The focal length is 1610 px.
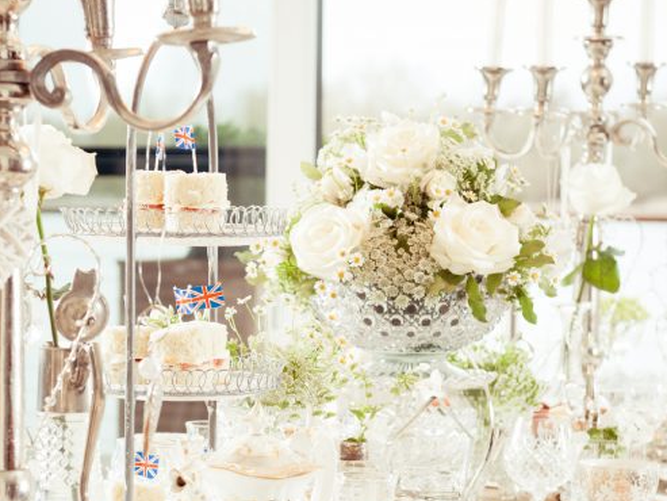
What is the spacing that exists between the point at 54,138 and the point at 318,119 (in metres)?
3.12

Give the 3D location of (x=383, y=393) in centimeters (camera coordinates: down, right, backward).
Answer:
(21, 7, -232)

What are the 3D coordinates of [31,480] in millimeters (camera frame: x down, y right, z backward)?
(219, -288, -1514)

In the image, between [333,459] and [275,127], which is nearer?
[333,459]

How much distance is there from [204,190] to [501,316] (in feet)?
1.61

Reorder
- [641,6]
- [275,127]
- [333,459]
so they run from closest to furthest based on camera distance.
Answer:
[333,459]
[641,6]
[275,127]

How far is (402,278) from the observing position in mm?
2257

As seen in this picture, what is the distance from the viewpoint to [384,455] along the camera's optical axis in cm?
215

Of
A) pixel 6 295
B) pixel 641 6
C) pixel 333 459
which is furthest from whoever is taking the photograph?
pixel 641 6

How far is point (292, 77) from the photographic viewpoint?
4.86 metres

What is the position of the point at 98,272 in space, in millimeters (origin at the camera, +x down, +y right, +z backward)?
(22, -238, -1613)

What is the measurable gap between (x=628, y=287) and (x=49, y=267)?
422cm

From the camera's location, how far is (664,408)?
2938mm

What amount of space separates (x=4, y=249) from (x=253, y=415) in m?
0.76

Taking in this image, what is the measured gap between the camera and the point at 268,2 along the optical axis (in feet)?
15.9

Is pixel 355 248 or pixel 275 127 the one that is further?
pixel 275 127

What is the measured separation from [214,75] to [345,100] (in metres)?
3.69

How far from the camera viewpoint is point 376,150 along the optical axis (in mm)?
2285

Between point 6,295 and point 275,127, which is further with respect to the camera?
point 275,127

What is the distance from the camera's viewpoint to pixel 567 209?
286 cm

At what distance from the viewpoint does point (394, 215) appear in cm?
227

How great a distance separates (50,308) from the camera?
1.70m

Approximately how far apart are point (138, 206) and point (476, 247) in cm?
47
